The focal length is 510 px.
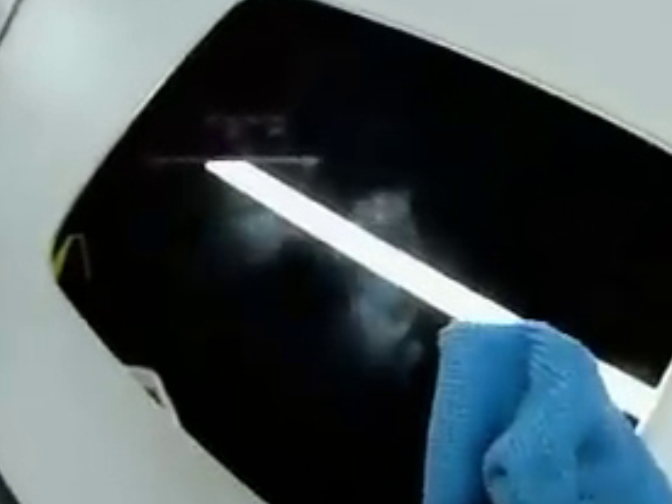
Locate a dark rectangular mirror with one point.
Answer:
[381,244]

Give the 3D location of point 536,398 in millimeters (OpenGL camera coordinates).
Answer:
(41, -31, -99)

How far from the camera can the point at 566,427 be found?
0.09 m

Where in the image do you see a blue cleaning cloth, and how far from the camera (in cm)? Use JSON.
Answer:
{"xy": [536, 434], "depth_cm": 9.2}

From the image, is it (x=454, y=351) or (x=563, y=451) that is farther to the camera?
(x=454, y=351)

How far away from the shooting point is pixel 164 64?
9.14 inches

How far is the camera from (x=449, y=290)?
5.66 inches

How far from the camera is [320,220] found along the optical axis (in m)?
0.17

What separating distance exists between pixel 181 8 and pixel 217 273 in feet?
0.53

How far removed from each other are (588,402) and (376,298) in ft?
0.23

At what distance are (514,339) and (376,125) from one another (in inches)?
3.67

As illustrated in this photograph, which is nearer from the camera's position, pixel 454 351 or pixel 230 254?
pixel 454 351

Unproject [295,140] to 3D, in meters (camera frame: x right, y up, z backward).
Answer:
(-0.016, 0.039, -0.181)

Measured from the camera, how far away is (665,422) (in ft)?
0.38

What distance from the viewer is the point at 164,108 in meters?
0.21

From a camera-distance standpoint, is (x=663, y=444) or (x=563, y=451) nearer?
(x=563, y=451)

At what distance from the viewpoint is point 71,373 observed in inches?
7.36

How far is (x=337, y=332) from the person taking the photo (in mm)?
151

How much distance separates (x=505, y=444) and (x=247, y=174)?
0.13 m
